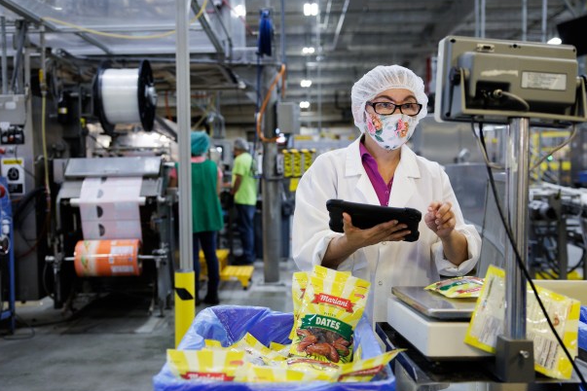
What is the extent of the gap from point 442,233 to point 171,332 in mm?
3165

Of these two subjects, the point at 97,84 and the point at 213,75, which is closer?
the point at 97,84

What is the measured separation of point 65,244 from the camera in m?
4.33

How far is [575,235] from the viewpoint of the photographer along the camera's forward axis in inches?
210

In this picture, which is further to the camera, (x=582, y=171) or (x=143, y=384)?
(x=582, y=171)

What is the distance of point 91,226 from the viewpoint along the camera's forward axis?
4.17 meters

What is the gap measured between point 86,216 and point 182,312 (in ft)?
6.44

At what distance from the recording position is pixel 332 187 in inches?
66.8

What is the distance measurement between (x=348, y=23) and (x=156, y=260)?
5741 mm

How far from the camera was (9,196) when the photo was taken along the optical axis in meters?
3.95

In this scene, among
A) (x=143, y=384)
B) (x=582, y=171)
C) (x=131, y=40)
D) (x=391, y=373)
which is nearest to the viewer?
(x=391, y=373)

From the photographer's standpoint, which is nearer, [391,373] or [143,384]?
[391,373]

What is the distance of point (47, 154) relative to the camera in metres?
4.37

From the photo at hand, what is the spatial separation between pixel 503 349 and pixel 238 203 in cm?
567

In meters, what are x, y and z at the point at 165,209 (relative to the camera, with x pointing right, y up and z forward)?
(-1.15, -0.13, 4.40)

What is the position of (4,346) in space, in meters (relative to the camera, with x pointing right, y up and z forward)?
(-2.19, -1.15, 3.73)

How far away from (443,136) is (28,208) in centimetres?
461

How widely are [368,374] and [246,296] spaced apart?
4496mm

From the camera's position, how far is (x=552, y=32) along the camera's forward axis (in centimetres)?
1113

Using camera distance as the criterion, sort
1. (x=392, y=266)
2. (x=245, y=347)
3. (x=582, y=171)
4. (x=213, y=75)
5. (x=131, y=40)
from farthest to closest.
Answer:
(x=582, y=171), (x=213, y=75), (x=131, y=40), (x=392, y=266), (x=245, y=347)

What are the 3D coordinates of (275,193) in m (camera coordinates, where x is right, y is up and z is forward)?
(-0.21, 0.03, 5.73)

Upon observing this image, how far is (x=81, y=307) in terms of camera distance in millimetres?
4894

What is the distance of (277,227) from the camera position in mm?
5732
